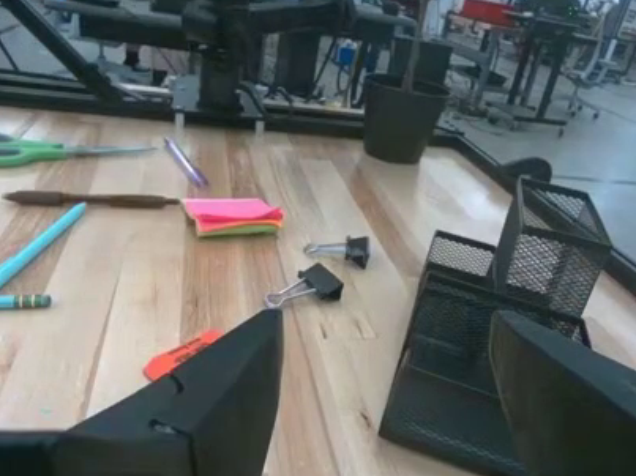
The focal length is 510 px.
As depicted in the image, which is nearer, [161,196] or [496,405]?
[496,405]

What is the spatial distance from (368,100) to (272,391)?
2.077ft

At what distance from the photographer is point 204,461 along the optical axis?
0.062m

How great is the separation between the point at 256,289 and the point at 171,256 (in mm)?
76

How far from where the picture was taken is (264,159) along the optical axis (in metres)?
0.627

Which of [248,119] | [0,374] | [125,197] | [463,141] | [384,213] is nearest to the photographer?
[0,374]

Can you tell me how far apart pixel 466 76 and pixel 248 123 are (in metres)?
4.175

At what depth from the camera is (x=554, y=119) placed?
4.323m

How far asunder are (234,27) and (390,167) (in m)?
0.264

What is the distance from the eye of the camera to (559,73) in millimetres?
4253

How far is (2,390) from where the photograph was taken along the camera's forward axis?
0.270 meters

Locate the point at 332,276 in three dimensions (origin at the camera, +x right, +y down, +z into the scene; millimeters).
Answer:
(11, 29, 388)

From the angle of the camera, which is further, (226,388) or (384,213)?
(384,213)

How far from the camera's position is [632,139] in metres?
4.159

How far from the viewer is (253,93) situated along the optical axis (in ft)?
2.400

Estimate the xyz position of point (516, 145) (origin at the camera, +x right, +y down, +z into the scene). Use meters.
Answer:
(1.474, -0.684, 3.731)

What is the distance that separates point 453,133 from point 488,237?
33.1cm

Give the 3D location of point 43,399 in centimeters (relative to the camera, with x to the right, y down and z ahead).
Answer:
(-14.2, 8.4, 26.9)

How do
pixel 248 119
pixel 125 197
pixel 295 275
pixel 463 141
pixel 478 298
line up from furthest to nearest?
pixel 463 141
pixel 248 119
pixel 125 197
pixel 295 275
pixel 478 298

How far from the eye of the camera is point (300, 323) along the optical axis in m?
0.355

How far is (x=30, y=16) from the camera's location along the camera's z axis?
610 millimetres

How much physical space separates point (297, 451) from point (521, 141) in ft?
13.284

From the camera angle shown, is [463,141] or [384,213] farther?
[463,141]
